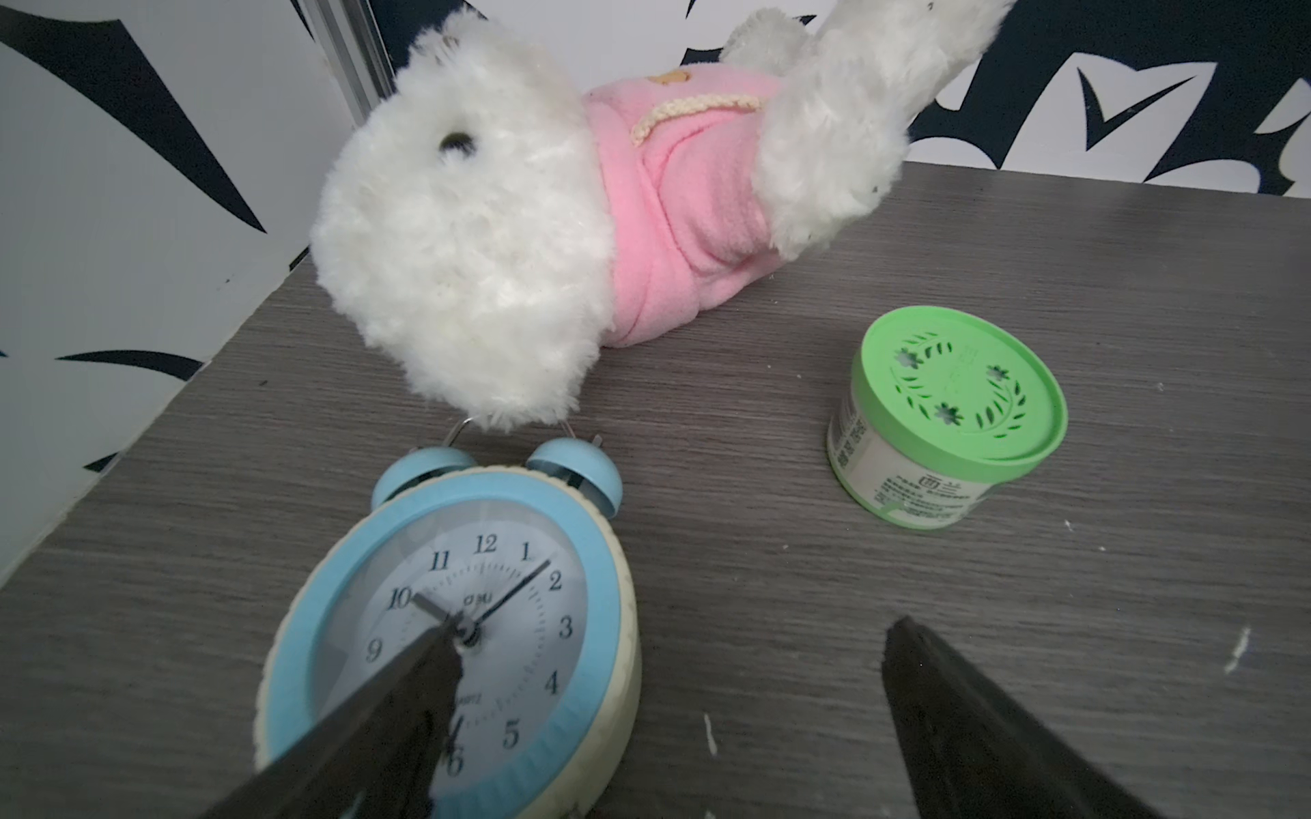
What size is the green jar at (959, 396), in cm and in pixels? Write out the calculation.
Physical size ≈ 8.0 cm
Opposite edges: (902, 525), (991, 324)
Apparent size = √((991 − 902)² + (525 − 324)²) = 220 px
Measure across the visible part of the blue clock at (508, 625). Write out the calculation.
Physical size ≈ 7.7 cm
Opposite edges: (288, 614), (637, 633)
Apparent size = √((637 − 288)² + (633 − 614)²) = 350 px
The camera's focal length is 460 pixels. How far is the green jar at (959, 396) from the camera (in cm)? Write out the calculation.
Depth = focal length × physical size / apparent size = 460 × 8.0 / 220 = 16.7 cm
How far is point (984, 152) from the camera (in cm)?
39.4
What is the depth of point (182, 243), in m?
0.28
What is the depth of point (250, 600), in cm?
15.8
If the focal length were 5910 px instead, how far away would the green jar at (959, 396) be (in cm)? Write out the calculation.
Depth = focal length × physical size / apparent size = 5910 × 8.0 / 220 = 214.9 cm
